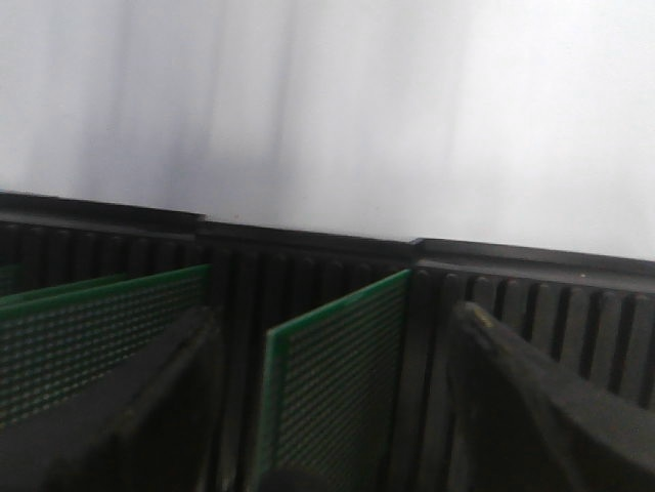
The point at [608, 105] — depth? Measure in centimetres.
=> 18.7 cm
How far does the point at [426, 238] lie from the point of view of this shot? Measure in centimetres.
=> 19.4 cm
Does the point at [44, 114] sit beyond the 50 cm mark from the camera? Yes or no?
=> no
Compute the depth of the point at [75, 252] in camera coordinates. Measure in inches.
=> 6.8 in
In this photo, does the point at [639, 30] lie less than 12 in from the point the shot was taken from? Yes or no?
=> yes
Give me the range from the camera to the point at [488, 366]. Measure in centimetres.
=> 9.2 cm
